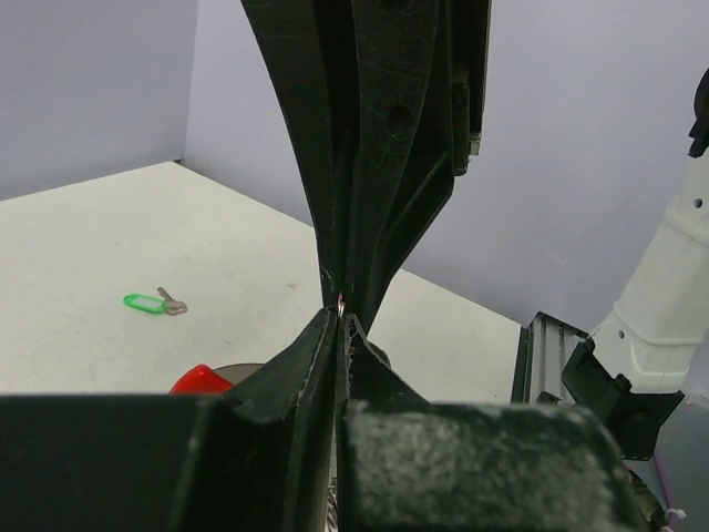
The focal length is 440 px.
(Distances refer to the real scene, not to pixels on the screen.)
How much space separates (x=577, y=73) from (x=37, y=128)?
74.2 centimetres

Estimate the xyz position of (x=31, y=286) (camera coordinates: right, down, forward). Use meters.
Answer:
(-0.347, 0.017, 0.465)

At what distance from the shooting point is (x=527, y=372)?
59.2 centimetres

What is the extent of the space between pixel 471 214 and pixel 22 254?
0.617 m

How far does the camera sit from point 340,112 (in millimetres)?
138

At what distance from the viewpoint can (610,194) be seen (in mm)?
615

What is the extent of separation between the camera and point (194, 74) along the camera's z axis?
2.635ft

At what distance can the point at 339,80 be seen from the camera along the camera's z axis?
133 millimetres

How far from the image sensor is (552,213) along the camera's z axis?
65.6 cm

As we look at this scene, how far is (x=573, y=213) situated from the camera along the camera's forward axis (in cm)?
64.4

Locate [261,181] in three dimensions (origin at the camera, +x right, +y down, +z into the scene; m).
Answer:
(-0.173, -0.172, 0.835)

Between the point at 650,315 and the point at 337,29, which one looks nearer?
the point at 337,29

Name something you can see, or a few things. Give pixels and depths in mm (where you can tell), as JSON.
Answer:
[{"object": "green key", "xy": [151, 302], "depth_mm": 493}, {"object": "red tag", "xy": [199, 380]}]

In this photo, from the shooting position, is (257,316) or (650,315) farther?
(257,316)

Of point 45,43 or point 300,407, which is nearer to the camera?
point 300,407

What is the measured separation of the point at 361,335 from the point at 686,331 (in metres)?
0.341

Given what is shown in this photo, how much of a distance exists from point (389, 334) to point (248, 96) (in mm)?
502

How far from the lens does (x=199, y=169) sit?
88.2cm
